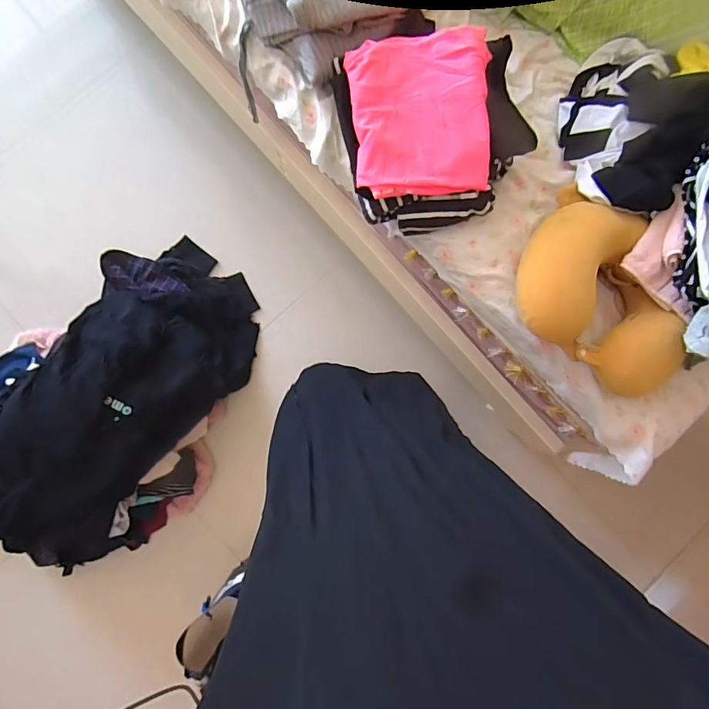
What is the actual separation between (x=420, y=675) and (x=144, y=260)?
114.6 cm

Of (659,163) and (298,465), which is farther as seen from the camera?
(298,465)

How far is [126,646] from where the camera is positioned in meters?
1.130

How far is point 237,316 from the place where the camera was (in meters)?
1.161

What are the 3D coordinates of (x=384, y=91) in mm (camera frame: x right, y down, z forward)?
(41, -366, 612)

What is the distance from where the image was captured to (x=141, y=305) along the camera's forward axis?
1061 mm

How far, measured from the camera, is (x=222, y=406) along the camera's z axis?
1.150m

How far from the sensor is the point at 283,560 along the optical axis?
506 millimetres

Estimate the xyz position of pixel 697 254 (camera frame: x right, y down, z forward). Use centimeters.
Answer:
(45.0, -13.1, 57.7)

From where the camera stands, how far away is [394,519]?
1.554 ft

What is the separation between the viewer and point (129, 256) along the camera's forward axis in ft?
3.765

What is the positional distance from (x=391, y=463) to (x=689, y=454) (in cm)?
104.1

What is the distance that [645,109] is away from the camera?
65.4 centimetres

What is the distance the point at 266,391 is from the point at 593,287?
2.692 feet

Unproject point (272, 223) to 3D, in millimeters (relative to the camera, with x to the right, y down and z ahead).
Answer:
(-230, -366, 1231)

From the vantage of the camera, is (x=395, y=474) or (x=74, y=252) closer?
(x=395, y=474)

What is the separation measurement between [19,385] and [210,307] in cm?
43.4

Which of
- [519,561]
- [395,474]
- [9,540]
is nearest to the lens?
[519,561]

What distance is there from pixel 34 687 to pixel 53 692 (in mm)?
49

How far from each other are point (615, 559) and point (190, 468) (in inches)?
45.62

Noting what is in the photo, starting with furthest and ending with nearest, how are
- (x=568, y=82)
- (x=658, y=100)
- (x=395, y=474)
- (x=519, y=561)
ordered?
(x=568, y=82) → (x=658, y=100) → (x=395, y=474) → (x=519, y=561)

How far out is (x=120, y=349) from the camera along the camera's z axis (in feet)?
3.084

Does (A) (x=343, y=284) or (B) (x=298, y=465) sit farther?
(A) (x=343, y=284)
